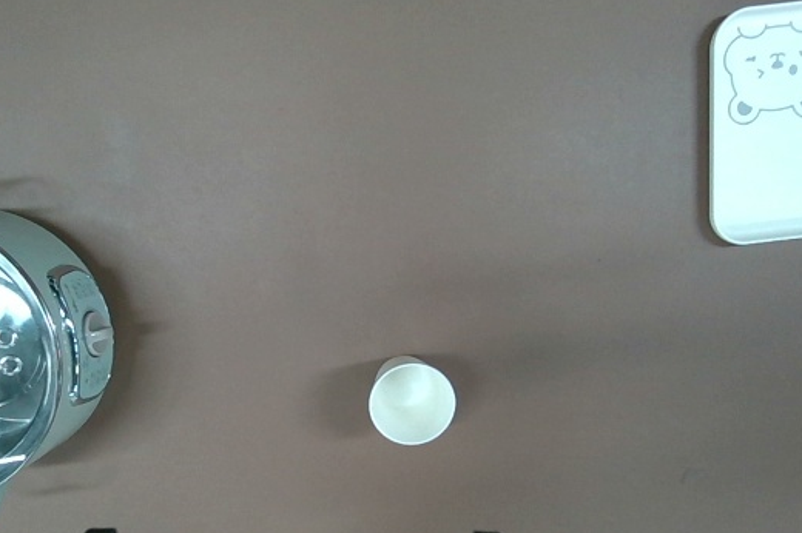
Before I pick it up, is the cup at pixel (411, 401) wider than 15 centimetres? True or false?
false
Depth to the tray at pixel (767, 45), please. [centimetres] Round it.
57 centimetres
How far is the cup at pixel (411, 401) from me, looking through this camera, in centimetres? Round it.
53 centimetres
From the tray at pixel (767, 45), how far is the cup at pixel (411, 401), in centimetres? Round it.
48 centimetres
